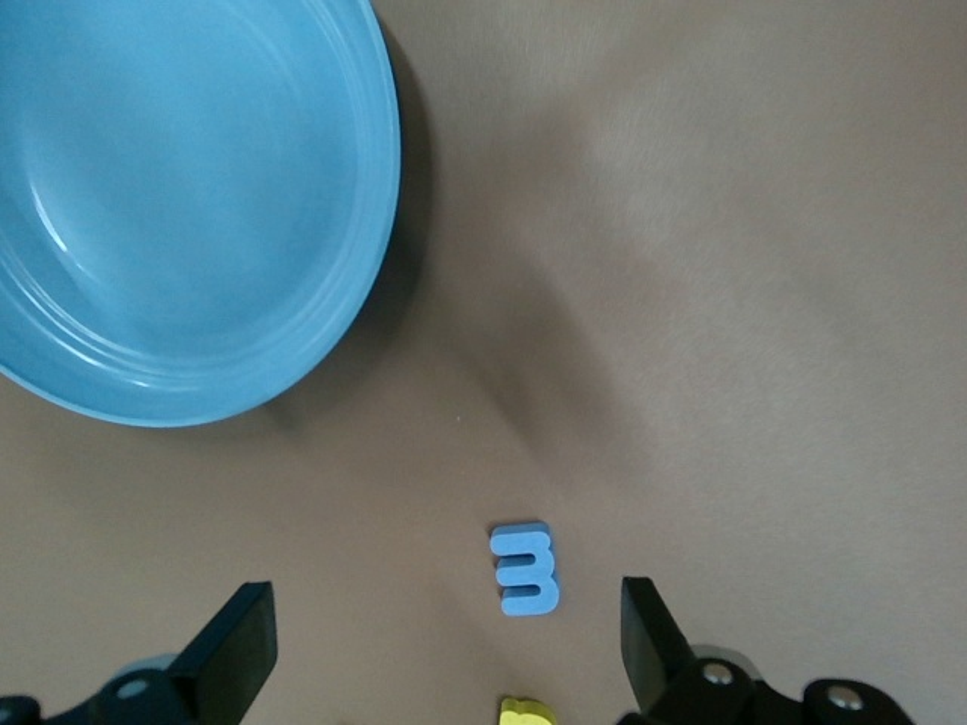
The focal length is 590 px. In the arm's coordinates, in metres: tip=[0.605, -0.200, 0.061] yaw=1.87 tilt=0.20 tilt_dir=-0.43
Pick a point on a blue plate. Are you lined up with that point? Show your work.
Blue plate: pixel (200, 151)
Where the gripper would land: (486, 482)
Offset right in the picture ≈ -0.105 m
Offset up in the picture ≈ 0.129 m
Picture right, in the arm's axes = (cos(yaw), sin(yaw)) = (cos(1.87), sin(1.87)) = (-0.295, 0.956)
Picture up, in the arm's axes = (-sin(yaw), cos(yaw)) = (-0.956, -0.295)
Move = offset right · picture right + offset up · picture up = -0.105 · (-0.295, 0.956) + 0.129 · (-0.956, -0.295) = (-0.092, -0.138) m
Target = tip + move = (0.605, -0.200) + (-0.092, -0.138) = (0.513, -0.338) m
Distance to move = √((-0.092)² + (-0.138)²) = 0.166 m
Lined up (within 0.02 m)? 0.166 ≥ 0.02, so no
